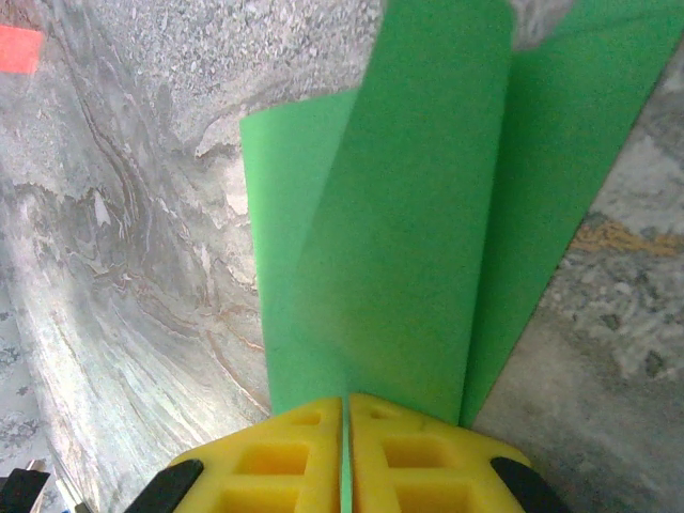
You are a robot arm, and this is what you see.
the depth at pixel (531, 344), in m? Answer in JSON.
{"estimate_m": 0.063}

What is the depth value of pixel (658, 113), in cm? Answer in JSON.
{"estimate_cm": 4.7}

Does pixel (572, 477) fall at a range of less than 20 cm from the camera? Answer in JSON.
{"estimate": true}

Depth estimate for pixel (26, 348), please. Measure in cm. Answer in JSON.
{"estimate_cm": 59.4}

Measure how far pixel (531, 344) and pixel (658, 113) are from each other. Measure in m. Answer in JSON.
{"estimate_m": 0.035}

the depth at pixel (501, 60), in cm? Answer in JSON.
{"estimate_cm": 5.6}

